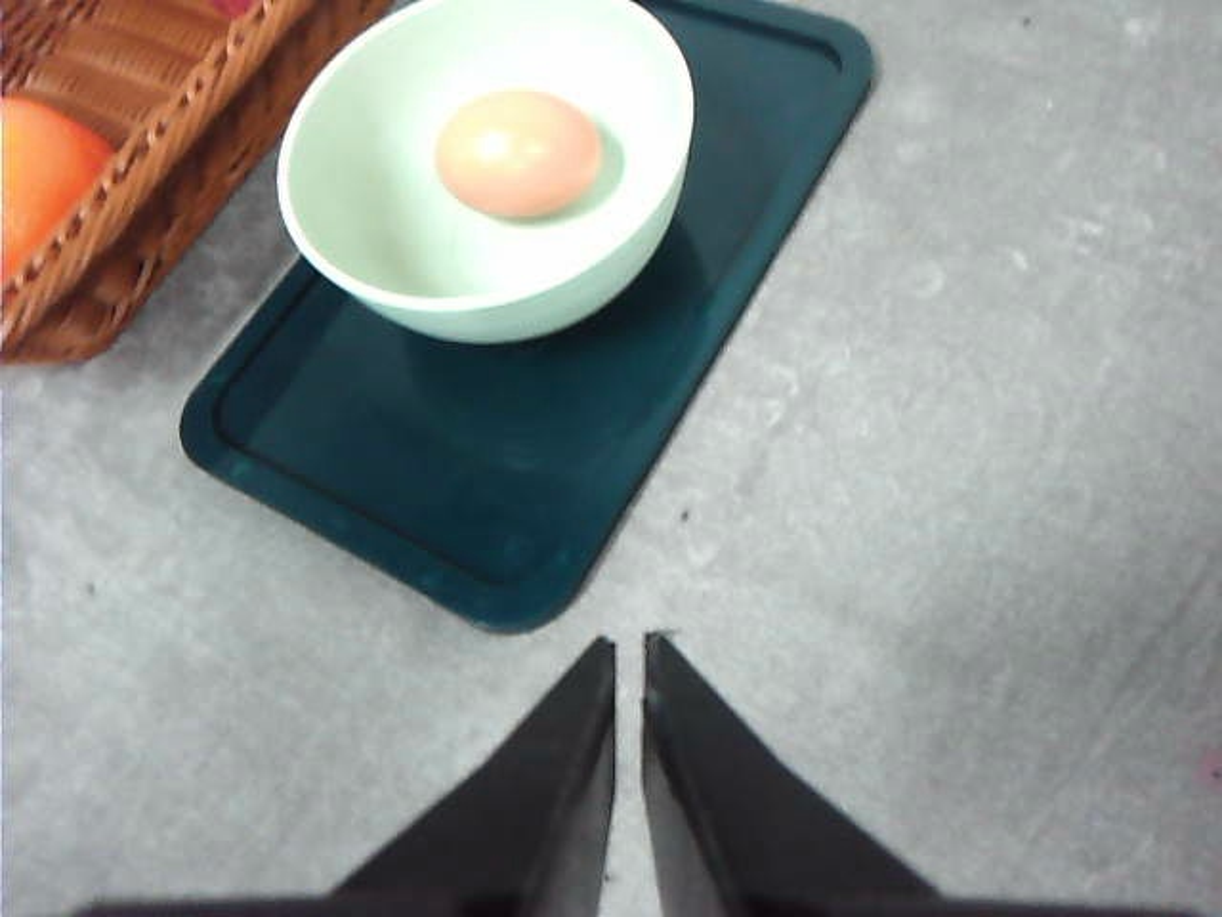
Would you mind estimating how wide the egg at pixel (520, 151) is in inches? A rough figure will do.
2 inches
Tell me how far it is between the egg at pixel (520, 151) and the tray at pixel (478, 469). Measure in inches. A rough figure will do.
4 inches
